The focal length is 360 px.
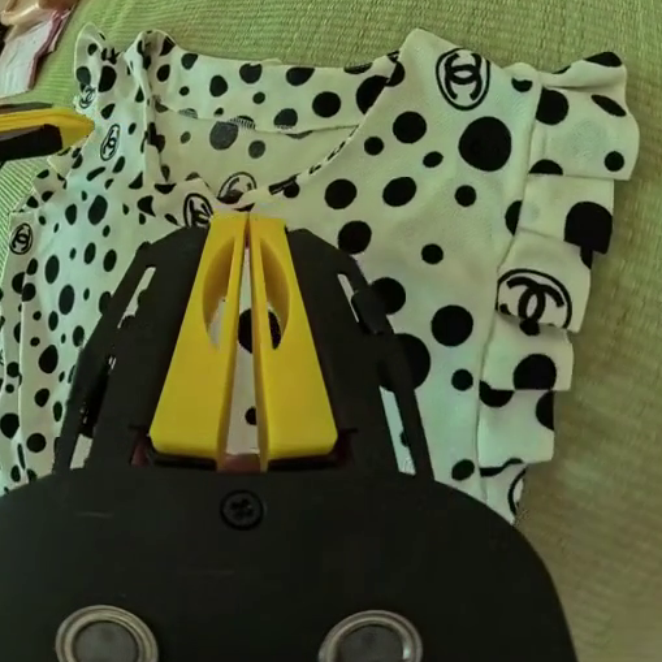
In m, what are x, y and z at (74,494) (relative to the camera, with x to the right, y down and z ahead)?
(-0.037, 0.029, 0.046)

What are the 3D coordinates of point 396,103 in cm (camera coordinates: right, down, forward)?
(3.9, -11.1, 16.1)

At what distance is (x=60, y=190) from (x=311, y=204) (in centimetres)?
26.7

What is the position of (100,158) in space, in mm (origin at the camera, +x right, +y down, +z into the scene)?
(-200, -145, 248)

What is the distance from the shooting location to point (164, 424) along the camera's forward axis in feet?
0.207

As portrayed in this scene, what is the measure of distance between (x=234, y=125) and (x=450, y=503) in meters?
0.232

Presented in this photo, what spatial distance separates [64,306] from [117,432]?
28.3cm

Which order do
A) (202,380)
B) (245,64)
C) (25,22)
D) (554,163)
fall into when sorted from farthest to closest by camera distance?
1. (25,22)
2. (245,64)
3. (554,163)
4. (202,380)

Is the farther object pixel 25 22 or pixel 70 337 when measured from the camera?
pixel 25 22

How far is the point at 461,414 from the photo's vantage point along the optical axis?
0.522 ft

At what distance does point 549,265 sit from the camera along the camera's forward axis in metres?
0.143

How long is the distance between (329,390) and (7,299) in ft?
1.277

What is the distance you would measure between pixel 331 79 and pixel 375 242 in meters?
0.102

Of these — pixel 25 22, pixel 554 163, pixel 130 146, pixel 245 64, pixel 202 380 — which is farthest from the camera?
pixel 25 22

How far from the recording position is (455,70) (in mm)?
144

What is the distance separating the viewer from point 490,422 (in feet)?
0.507

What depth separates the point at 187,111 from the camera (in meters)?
0.217

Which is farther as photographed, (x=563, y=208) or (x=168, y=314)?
(x=563, y=208)

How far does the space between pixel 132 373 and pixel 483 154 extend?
0.540 feet

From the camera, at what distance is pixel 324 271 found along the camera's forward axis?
0.320 ft

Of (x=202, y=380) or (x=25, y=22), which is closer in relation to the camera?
(x=202, y=380)

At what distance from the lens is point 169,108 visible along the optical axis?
0.732 feet

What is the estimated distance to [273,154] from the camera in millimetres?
196
